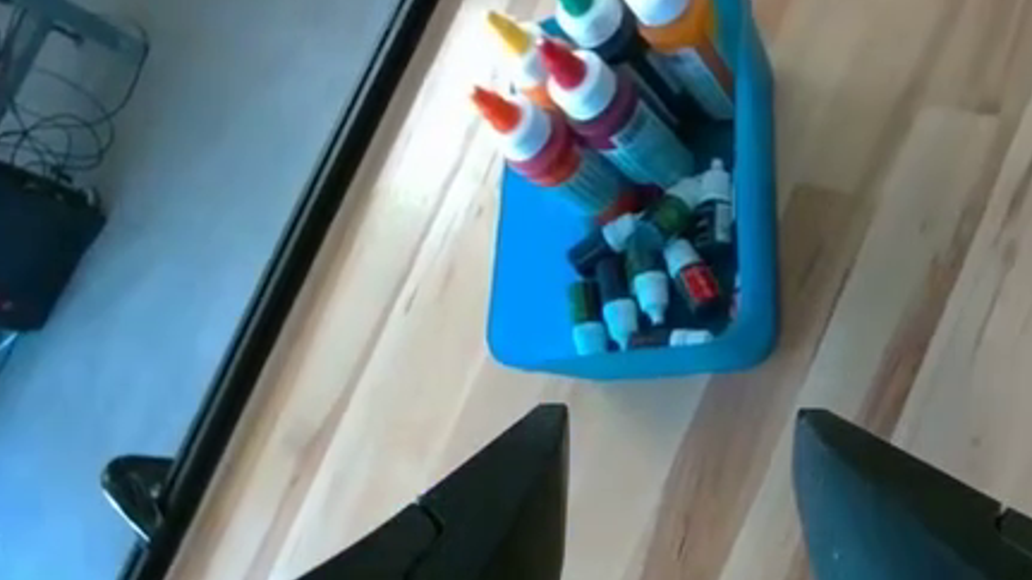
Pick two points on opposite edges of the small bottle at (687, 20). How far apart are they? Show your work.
Real size ≈ 3.2 cm
Opposite edges: (649, 41), (712, 7)
Apparent size = sqrt((712 - 649)^2 + (41 - 7)^2) = 72 px
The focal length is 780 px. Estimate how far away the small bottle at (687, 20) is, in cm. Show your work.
Depth = focal length * real size / apparent size = 780 * 3.2 / 72 = 34.7 cm
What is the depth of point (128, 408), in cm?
213.8
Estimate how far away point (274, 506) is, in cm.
49.4
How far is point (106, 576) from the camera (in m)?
1.96
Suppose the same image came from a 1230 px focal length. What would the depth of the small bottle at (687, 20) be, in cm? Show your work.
Depth = focal length * real size / apparent size = 1230 * 3.2 / 72 = 54.7 cm
